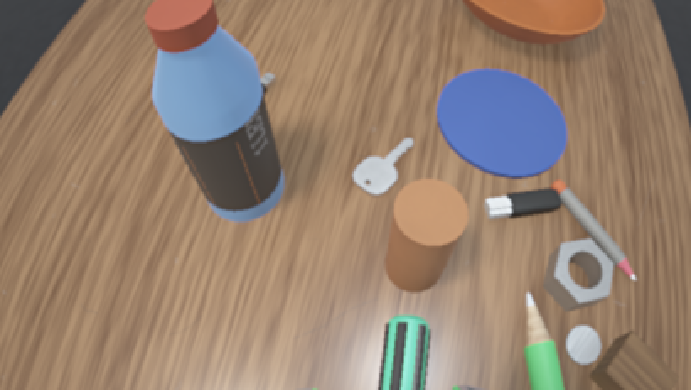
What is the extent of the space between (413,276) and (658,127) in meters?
0.27

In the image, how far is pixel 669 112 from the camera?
338 millimetres

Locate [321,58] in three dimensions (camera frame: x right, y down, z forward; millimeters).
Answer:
(-20, -111, 363)

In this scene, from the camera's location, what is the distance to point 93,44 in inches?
15.31

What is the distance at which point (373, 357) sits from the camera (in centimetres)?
24.8

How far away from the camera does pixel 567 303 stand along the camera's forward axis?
0.25 m

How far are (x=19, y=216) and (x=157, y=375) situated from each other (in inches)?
7.04

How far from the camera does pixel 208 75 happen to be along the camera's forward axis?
19.1cm

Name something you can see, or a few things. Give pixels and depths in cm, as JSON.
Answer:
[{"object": "bottle", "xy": [214, 105], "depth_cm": 19.9}, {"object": "cylinder", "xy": [423, 233], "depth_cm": 20.7}, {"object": "nut", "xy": [592, 269], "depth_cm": 26.0}, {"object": "marker", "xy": [543, 362], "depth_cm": 22.6}, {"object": "key", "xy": [380, 171], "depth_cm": 30.4}, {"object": "screwdriver", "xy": [403, 375], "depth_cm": 22.0}]

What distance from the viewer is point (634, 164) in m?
0.31

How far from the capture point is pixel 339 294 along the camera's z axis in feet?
0.88

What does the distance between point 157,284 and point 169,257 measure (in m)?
0.02

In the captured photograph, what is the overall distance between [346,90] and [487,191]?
13.0 centimetres

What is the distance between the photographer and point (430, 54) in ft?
1.19

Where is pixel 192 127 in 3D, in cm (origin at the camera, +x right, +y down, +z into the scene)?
(-7.1, -3.2, 20.5)
